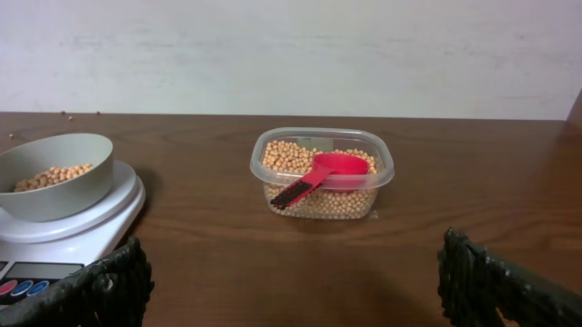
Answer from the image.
<question>Which direction and how far sideways to align the fingertips with the bowl at (47, 203)? Use a full sentence.</question>
<answer>Measured left/right from the fingertips, the bowl at (47, 203) sits 22.1 centimetres left.</answer>
<question>So is the red scoop left of the fingers, or right of them? Use a full sentence.</question>
<answer>In this image, the red scoop sits on the gripper's right.</answer>
<question>What lateral offset separates the scale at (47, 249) from the gripper's fingertips? Use a full sentence.</question>
<answer>With respect to the gripper tips, the lateral displacement of the scale is 23.2 centimetres left.</answer>
<question>Still short of the scale after the jaws advance 20 centimetres straight ahead?</question>
<answer>No</answer>
